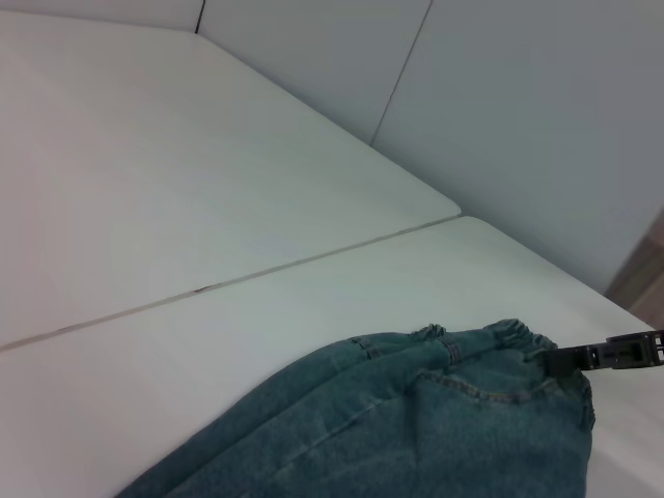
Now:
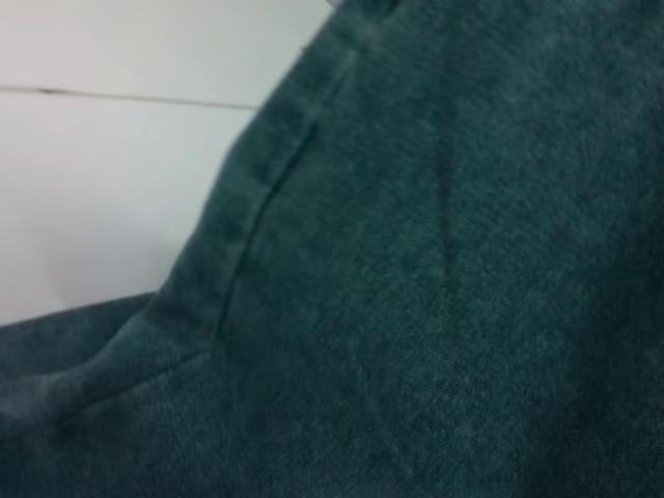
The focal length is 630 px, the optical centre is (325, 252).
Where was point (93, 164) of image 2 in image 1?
[248, 340]
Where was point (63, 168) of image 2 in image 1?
[233, 348]
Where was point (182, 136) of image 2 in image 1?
[290, 299]
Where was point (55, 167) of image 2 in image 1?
[229, 349]
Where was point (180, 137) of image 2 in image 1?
[289, 300]
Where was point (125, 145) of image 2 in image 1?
[260, 319]
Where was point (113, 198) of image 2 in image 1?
[268, 362]
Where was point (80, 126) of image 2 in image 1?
[230, 312]
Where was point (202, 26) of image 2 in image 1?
[273, 196]
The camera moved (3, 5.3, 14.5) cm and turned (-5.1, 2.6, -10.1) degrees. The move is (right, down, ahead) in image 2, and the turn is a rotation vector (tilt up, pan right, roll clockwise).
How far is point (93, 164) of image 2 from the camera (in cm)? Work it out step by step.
Match in image 1: (248, 340)
Lens distortion: small
With the camera's turn undone = (248, 340) rotated by (5.1, -2.6, 10.1) degrees = (210, 267)
Disparity in x = 210 - 93 = 117 px
Pixels from centre = 210 - 325 = -115 px
Depth = (focal length * move right - pixels from centre * move ahead) / disparity = (630 * 3 - (-115) * 14.5) / 117 = (1890 - (-1667.5)) / 117 = 3557.5 / 117 = 30.4 cm
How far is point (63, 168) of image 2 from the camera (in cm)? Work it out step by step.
Match in image 1: (233, 348)
Lens distortion: small
With the camera's turn undone = (233, 348) rotated by (5.1, -2.6, 10.1) degrees = (194, 272)
Disparity in x = 194 - 63 = 131 px
Pixels from centre = 194 - 325 = -131 px
Depth = (focal length * move right - pixels from centre * move ahead) / disparity = (630 * 3 - (-131) * 14.5) / 131 = (1890 - (-1899.5)) / 131 = 3789.5 / 131 = 28.9 cm
